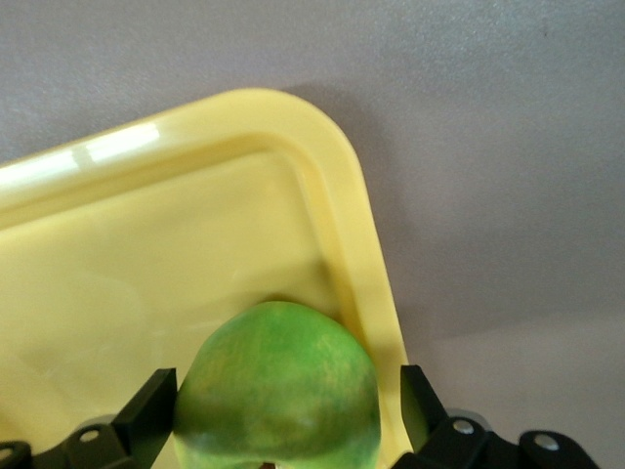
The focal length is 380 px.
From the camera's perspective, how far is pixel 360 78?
0.472ft

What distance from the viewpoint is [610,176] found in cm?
15.6

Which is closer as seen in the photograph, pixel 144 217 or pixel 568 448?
pixel 568 448

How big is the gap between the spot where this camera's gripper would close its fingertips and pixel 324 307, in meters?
0.032

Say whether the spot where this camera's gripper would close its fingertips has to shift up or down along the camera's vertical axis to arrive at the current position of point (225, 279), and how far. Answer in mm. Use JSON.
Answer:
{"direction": "up", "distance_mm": 41}

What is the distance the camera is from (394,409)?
159 mm

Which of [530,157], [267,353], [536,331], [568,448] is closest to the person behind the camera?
[568,448]

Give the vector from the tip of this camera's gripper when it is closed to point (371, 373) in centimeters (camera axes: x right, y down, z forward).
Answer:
(3.2, -0.8, -2.3)

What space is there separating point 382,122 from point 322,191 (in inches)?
1.76

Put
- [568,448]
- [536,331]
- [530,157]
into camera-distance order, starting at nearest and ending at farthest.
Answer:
[568,448], [530,157], [536,331]

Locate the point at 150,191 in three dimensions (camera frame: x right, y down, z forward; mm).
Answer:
(-65, -18, 149)

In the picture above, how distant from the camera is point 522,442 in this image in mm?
97

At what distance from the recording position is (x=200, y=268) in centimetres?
16.3

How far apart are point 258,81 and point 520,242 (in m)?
0.131

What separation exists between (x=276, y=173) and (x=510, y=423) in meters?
0.187

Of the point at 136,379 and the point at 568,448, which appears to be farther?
the point at 136,379

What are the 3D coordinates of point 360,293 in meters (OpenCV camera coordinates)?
(0.017, 0.021, 0.137)

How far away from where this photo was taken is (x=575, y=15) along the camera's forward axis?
0.135 metres

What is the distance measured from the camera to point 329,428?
0.118 meters

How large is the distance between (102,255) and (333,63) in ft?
0.407

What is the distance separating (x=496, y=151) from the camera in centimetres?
15.3

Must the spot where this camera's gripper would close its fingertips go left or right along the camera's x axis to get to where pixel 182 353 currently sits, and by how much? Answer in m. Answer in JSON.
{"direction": "left", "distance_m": 0.053}

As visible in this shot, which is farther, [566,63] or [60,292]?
[60,292]

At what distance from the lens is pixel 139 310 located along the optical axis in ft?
0.562

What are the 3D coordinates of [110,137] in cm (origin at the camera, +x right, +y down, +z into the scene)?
(-6.5, -3.1, 11.9)

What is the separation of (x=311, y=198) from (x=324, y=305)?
1.97 inches

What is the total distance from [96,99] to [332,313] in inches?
5.14
